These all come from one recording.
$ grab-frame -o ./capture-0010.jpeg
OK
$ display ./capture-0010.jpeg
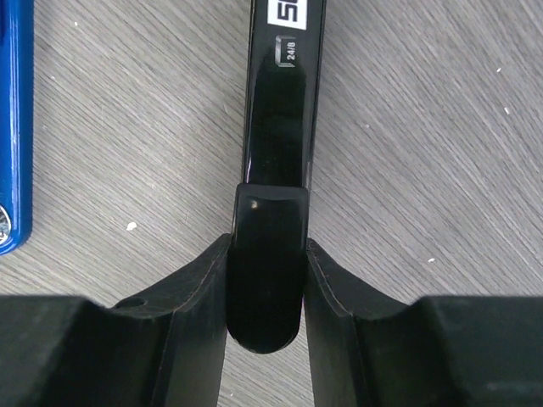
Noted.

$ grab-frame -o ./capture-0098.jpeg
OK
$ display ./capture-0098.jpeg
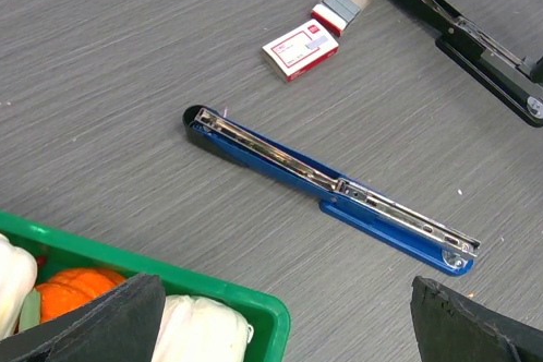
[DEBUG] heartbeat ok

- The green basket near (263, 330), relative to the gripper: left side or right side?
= left
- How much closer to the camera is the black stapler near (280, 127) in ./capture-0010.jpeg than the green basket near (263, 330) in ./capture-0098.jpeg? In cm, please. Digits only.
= 17.9
